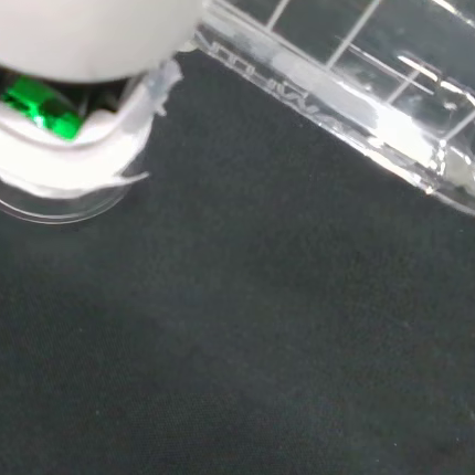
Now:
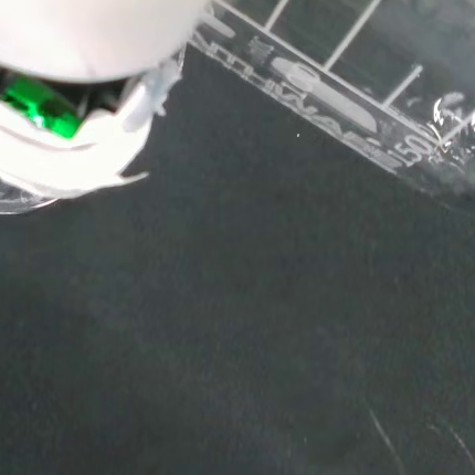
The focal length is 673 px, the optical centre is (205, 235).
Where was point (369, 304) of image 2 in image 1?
[459, 296]
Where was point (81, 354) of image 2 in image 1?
[143, 358]
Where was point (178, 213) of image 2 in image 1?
[238, 213]
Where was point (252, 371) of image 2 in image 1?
[329, 372]
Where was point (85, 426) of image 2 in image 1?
[150, 433]
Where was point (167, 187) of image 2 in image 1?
[224, 187]
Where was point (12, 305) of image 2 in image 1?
[72, 312]
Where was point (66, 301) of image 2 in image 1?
[126, 305]
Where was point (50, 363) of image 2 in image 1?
[111, 369]
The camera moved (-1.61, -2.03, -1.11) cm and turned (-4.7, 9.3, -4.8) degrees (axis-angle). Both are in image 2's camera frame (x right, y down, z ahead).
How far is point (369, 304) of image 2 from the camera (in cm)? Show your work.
Match in image 1: (459, 296)
Lens distortion: small
Corrected for the turn = (459, 296) rotated by (4.7, -9.3, 4.8) degrees = (336, 255)
Parallax in y = 255 - 304 = -49 px
Pixels from centre = 255 - 235 = 20 px
Depth = (focal length · move down - pixels from centre · move ahead) / parallax = (673 · (-2.03) - 20 · (-1.11)) / (-49) = (-1366.19 - (-22.2)) / (-49) = -1343.99 / (-49) = 27.4 cm
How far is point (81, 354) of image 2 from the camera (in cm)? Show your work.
Match in image 1: (143, 358)
Lens distortion: small
Corrected for the turn = (143, 358) rotated by (4.7, -9.3, 4.8) degrees = (24, 294)
Parallax in y = 294 - 354 = -60 px
Pixels from centre = 294 - 235 = 59 px
Depth = (focal length · move down - pixels from centre · move ahead) / parallax = (673 · (-2.03) - 59 · (-1.11)) / (-60) = (-1366.19 - (-65.49)) / (-60) = -1300.7 / (-60) = 21.7 cm
